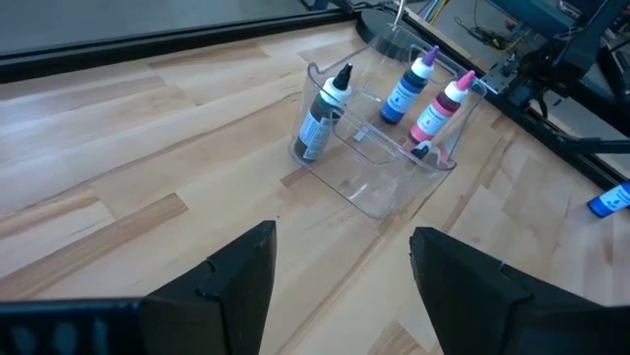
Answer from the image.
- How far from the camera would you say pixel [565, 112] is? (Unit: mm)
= 628
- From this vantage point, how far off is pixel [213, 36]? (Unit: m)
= 0.450
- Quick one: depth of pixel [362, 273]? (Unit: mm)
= 304
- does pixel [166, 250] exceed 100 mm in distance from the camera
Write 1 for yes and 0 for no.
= 1
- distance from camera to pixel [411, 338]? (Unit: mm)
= 282
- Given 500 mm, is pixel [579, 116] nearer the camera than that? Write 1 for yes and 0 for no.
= 0
